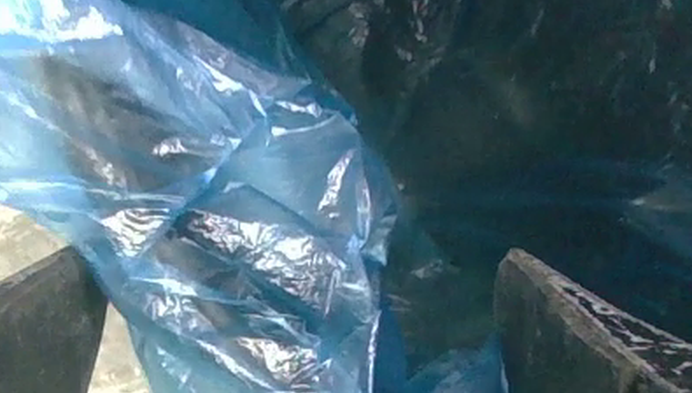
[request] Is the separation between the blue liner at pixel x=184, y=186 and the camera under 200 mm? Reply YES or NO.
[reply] YES
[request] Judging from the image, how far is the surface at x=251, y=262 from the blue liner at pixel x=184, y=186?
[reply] 15 mm
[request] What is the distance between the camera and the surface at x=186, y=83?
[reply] 113 mm
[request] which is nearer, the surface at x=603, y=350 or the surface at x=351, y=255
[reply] the surface at x=603, y=350
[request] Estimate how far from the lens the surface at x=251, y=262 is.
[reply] 116 mm
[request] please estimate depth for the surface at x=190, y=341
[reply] 112 mm
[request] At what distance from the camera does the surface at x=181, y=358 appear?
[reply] 115 mm
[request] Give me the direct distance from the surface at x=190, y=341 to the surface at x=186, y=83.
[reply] 38 mm
